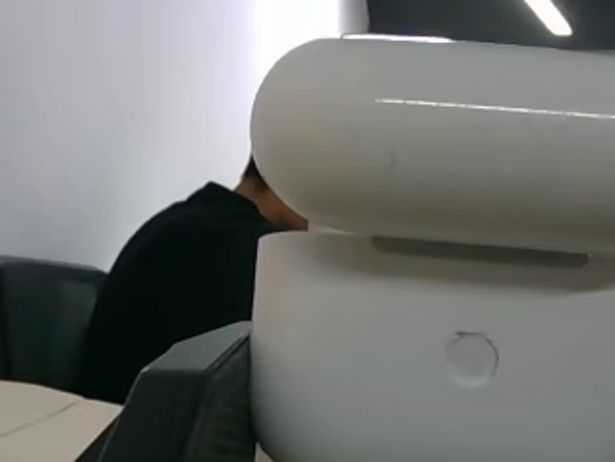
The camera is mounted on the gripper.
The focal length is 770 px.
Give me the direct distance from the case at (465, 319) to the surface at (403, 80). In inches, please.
1.0
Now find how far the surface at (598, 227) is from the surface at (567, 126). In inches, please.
0.4
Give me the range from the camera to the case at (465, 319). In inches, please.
3.2
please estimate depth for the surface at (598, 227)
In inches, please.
3.0
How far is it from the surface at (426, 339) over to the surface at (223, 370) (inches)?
0.9
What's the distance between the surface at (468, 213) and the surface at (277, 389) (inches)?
1.2
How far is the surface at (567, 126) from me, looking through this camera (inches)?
2.9
